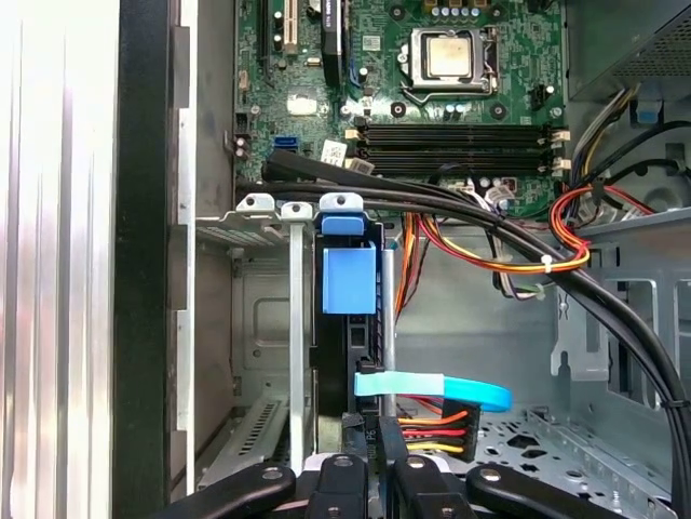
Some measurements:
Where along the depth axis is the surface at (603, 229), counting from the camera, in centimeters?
26.5 cm
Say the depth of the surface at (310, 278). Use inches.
6.8 in
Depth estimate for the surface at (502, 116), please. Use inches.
12.4 in
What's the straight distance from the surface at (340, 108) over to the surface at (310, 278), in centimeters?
18.5 cm
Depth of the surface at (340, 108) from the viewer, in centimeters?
31.4 cm
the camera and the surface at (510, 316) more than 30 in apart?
no
